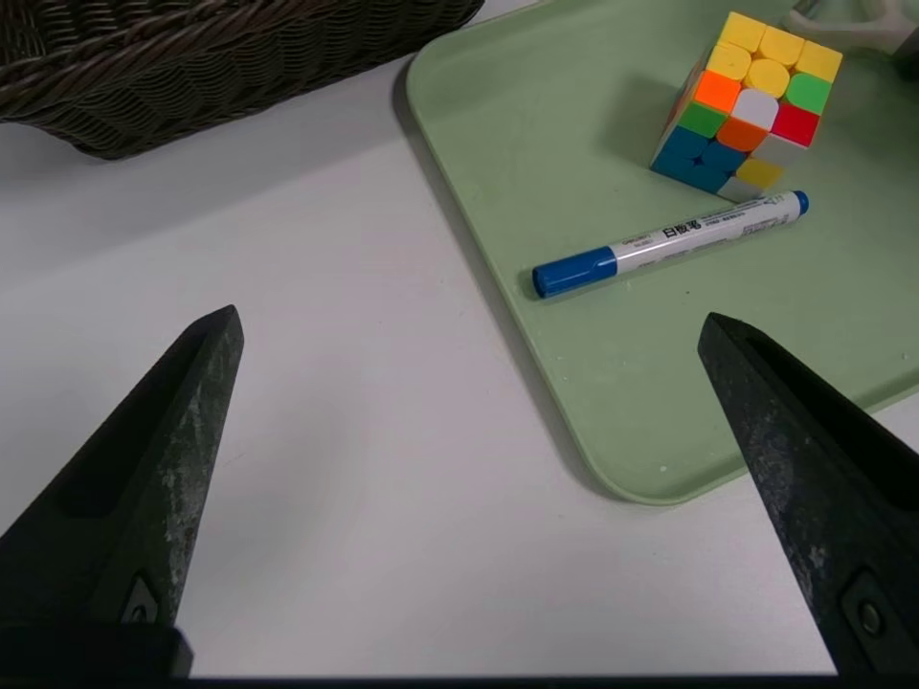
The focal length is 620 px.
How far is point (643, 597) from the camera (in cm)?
26.9
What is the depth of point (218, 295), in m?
0.308
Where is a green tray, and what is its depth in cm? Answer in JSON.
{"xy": [887, 288], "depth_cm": 30.8}
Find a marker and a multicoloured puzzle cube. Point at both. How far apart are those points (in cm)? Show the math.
Marker: at (769, 211), depth ≈ 30.1 cm
Multicoloured puzzle cube: at (751, 101), depth ≈ 27.2 cm
Offset across the image ≈ 4.9 cm
Depth offset = 30.1 - 27.2 = 2.9 cm
Straight-line distance = √(offset across the image² + depth offset²) = √(4.9² + 2.9²) = 5.7 cm
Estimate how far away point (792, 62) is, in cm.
27.8
